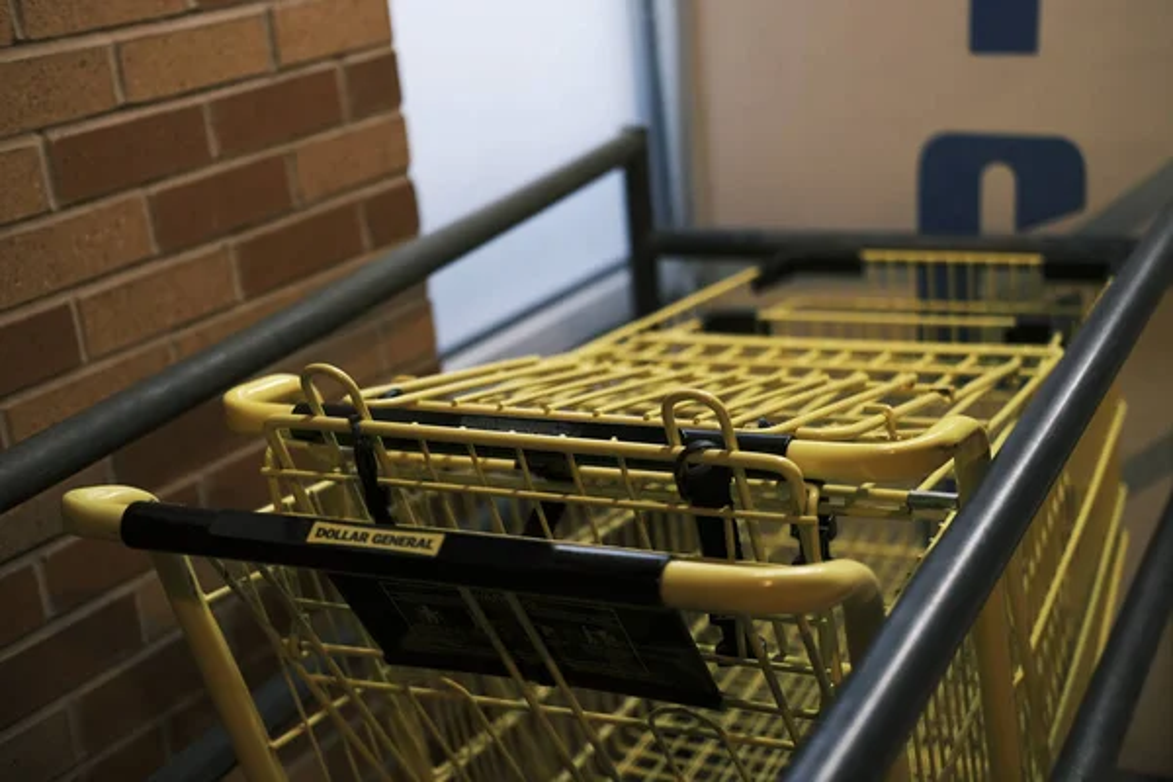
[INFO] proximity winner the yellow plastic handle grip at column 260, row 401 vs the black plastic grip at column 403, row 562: black plastic grip
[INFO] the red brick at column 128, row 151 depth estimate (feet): 7.2
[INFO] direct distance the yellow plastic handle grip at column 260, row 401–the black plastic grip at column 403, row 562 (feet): 1.0
